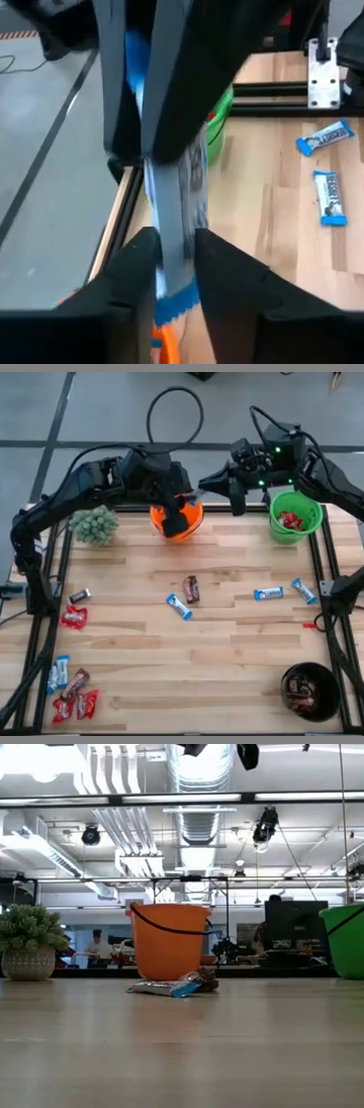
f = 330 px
> how far left right up down to get on the light blue-and-white candy at (176, 192)
(A) left by 0.001 meters, down by 0.020 meters
(B) left by 0.001 meters, up by 0.020 meters
(B)
